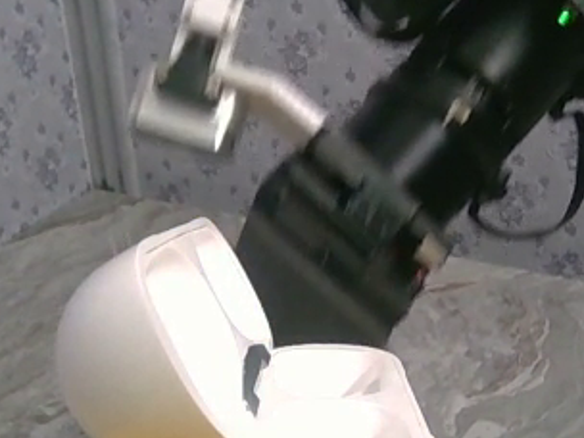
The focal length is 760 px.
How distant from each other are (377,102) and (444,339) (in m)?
0.36

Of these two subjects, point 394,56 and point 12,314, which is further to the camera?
point 394,56

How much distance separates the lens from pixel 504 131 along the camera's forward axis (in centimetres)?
27.9

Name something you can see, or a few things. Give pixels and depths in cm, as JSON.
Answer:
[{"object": "case lid", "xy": [150, 346], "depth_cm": 6.3}]

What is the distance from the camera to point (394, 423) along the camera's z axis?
0.07m

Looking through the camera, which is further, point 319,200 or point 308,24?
point 308,24

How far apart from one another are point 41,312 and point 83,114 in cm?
30.8

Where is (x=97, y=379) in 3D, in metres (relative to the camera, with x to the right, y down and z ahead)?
(-0.017, 0.014, 0.065)

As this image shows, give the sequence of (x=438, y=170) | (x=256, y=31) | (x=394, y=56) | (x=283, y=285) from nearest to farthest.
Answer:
(x=283, y=285), (x=438, y=170), (x=394, y=56), (x=256, y=31)

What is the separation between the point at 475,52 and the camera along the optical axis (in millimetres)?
274

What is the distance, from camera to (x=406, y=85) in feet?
0.92

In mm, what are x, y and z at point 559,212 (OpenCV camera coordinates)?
(261, -7, 726)

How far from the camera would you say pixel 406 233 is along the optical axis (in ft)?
0.81

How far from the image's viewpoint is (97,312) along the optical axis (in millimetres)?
66

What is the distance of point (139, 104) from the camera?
0.899 ft

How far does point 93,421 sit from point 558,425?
496mm

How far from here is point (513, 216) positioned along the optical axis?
0.75 m

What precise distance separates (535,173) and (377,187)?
0.53 meters
